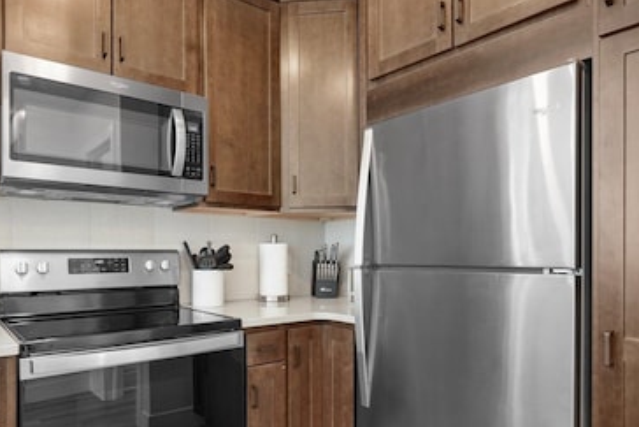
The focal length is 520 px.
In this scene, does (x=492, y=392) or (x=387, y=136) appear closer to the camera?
(x=492, y=392)

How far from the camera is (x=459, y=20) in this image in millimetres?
1819

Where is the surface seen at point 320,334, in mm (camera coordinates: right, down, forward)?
(-2, 538, 2265)

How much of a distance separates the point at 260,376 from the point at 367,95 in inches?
48.4

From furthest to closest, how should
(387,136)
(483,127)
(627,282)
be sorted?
(387,136) → (483,127) → (627,282)

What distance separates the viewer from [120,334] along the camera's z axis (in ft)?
5.26

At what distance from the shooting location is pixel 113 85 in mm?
1896

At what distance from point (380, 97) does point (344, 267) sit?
1.14m

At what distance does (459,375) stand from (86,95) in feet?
5.24

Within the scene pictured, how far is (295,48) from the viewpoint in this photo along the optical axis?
2.56 m

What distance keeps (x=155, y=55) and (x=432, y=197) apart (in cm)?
124

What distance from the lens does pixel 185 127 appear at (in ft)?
6.77

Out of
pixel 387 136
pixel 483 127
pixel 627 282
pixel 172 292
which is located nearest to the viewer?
pixel 627 282

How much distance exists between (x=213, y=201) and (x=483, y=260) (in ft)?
3.82

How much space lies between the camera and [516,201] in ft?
5.06

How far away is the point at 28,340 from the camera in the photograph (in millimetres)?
1448

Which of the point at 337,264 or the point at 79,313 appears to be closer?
the point at 79,313

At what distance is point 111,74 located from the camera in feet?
6.45

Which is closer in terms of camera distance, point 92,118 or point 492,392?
point 492,392

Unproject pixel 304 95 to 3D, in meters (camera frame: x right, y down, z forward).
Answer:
(-0.08, -0.56, 2.54)

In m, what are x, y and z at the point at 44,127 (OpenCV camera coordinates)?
(-0.95, -0.30, 1.75)

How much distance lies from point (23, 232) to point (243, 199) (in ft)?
3.03

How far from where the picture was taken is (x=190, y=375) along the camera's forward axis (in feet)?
6.00
